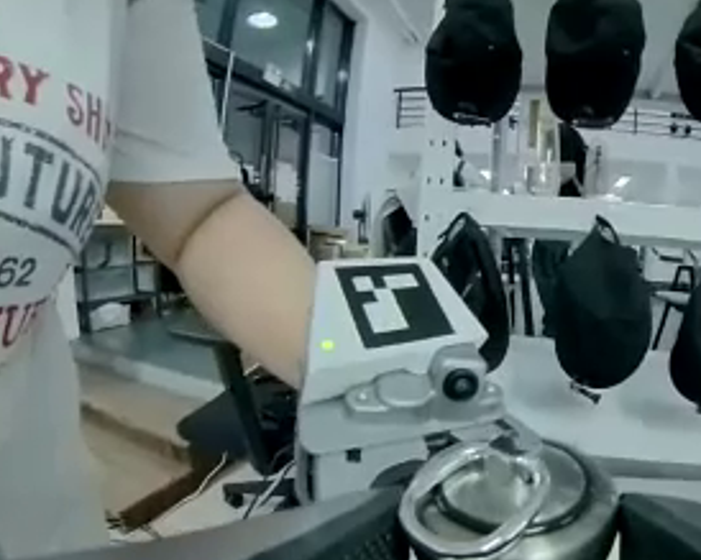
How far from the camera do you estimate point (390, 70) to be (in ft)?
21.954

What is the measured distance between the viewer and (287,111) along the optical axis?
5.365m

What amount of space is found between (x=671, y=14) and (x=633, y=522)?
77.1cm

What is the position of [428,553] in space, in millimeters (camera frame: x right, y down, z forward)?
(14, 68, 84)

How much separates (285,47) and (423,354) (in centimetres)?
595.1

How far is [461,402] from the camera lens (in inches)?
6.69

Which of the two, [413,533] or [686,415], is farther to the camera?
[686,415]

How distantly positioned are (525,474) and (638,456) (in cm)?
59.2

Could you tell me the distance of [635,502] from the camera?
73 millimetres

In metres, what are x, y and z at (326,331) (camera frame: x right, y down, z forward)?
(-0.011, 0.022, 0.178)

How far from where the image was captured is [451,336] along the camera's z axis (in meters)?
0.185

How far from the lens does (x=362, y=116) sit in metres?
6.224

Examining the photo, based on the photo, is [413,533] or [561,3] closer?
[413,533]

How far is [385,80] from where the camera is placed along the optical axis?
6619 millimetres

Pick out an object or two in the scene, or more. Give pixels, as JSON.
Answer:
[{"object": "small metal ring", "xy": [477, 489]}]

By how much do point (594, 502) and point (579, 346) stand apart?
1.468 ft

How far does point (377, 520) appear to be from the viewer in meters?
0.094

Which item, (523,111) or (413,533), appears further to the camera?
(523,111)
